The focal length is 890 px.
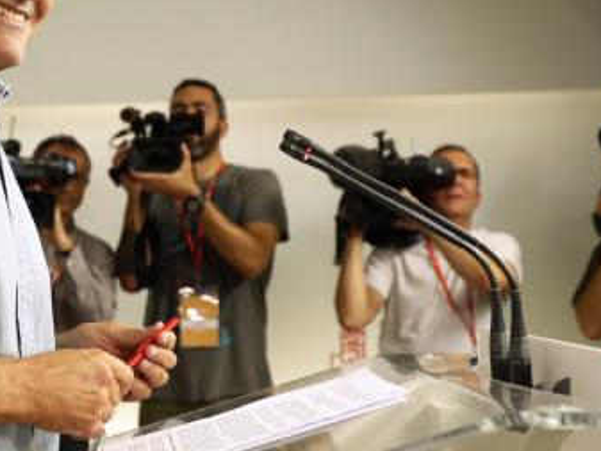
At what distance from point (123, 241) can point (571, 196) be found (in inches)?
73.1

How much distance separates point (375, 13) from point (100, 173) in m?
1.27

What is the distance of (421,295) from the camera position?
2726mm

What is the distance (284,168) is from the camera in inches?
142

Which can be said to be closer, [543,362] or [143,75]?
[543,362]

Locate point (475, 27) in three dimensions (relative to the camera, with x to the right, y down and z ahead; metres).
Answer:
(0.66, -0.76, 3.42)

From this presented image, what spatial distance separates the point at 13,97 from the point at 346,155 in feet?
4.73

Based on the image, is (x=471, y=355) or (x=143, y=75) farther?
(x=143, y=75)

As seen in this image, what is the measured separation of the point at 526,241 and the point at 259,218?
4.42 feet

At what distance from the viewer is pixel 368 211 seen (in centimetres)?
276

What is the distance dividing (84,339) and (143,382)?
0.60 ft

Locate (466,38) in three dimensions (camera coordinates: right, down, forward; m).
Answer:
(0.63, -0.72, 3.42)

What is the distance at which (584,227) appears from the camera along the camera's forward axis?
3645 mm

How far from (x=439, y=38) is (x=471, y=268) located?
1.15 meters

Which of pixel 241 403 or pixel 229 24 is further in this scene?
pixel 229 24

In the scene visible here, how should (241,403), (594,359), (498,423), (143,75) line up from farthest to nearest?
(143,75) > (241,403) > (594,359) > (498,423)

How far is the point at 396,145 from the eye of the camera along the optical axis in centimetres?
363

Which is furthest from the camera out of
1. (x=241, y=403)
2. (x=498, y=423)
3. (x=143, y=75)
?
(x=143, y=75)

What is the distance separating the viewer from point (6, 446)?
0.91 meters

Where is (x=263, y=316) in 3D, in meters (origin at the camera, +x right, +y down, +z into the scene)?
(-0.12, 0.28, 2.80)

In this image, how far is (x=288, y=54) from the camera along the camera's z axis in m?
3.40

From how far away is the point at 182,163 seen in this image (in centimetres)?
270

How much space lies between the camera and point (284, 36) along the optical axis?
11.2 ft
